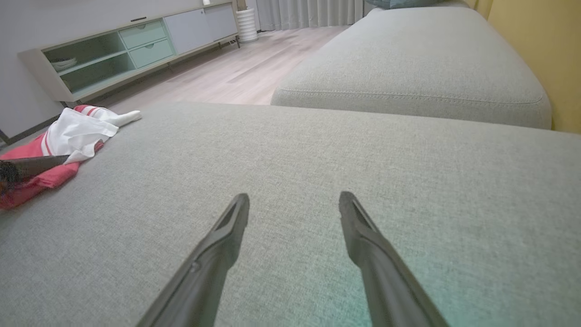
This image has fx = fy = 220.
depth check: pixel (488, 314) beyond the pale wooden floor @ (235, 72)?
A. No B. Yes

A. No

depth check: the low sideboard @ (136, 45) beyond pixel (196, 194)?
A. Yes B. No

A. Yes

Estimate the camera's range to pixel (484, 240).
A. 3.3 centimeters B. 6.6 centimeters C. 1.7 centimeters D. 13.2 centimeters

D. 13.2 centimeters

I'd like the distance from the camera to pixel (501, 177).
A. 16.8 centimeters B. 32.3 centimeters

A. 16.8 centimeters

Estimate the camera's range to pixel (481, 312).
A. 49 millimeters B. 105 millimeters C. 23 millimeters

B. 105 millimeters

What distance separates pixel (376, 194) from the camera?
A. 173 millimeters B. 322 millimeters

A. 173 millimeters

